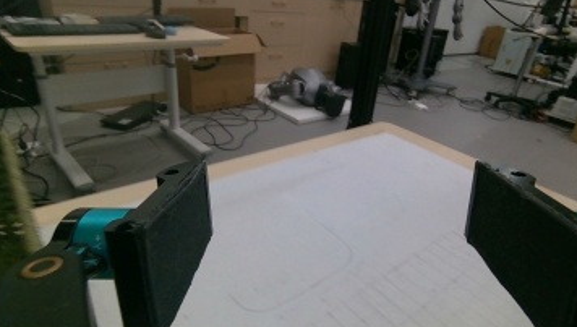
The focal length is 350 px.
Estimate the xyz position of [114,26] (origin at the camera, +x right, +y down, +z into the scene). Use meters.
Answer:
(-0.730, -0.575, 1.495)

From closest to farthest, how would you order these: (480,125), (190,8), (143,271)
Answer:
(143,271) < (190,8) < (480,125)

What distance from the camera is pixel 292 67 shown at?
318.9 centimetres

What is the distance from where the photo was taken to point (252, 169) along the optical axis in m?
0.549

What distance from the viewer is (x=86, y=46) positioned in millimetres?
1257

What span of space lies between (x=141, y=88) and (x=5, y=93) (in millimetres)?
1003

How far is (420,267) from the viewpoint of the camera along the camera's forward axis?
15.07 inches

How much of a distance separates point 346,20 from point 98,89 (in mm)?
2380

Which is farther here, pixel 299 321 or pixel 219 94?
pixel 219 94

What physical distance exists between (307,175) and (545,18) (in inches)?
150.79

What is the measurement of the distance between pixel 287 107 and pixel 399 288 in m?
2.360

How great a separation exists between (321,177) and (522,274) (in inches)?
18.43

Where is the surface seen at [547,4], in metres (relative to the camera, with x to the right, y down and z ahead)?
(2.432, -1.502, 3.164)

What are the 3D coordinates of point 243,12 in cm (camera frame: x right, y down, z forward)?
(-34.1, -117.1, 271.7)

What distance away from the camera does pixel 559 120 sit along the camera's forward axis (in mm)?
2953

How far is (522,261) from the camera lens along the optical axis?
0.246ft

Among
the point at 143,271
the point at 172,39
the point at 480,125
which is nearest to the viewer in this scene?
the point at 143,271

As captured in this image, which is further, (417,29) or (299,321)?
(417,29)

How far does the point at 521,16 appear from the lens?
14.146 ft

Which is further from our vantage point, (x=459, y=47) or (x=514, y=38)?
(x=459, y=47)

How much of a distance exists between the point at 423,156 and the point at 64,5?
1.927 m

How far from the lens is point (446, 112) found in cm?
296.9

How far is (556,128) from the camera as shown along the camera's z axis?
112.07 inches
